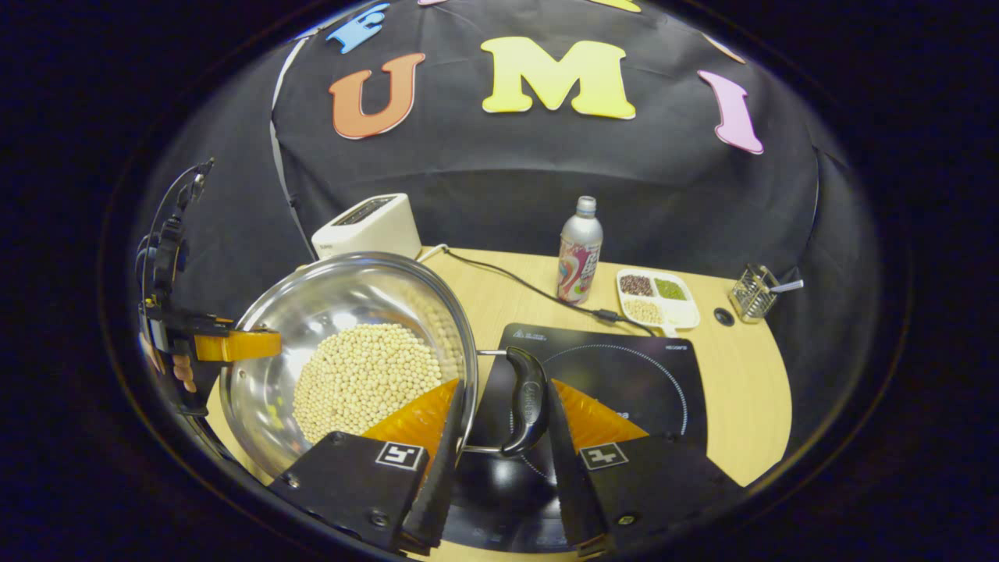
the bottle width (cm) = 6.4
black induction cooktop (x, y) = (624,375)
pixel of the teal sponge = No teal sponge in view.
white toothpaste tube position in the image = Not in frame.
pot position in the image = (327,311)
